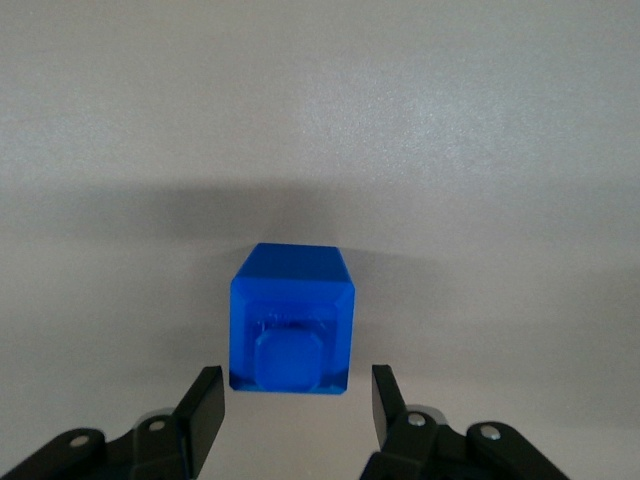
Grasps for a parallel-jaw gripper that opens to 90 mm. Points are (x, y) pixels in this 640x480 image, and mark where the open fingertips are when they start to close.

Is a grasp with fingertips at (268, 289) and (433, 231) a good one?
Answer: No

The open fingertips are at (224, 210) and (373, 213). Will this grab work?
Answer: No

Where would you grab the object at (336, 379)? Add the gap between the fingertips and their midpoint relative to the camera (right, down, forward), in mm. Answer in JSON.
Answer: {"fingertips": [[216, 313], [375, 319]], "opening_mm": 67, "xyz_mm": [-12, 32, 162]}

